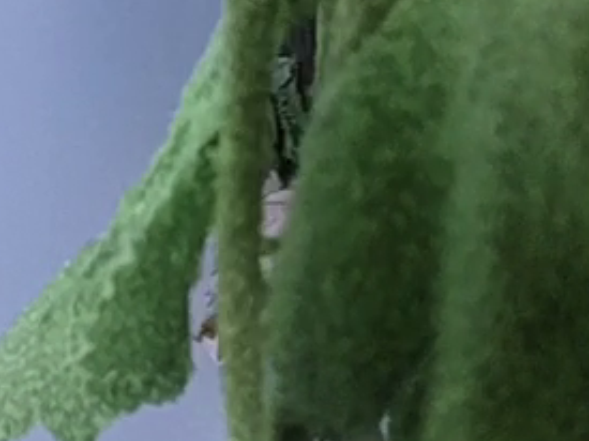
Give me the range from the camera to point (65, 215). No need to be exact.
Approximately 17 inches
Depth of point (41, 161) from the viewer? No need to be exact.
Approximately 17 inches
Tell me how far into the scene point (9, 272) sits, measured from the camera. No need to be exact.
Approximately 16 inches
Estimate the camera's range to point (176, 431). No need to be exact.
Approximately 18 inches
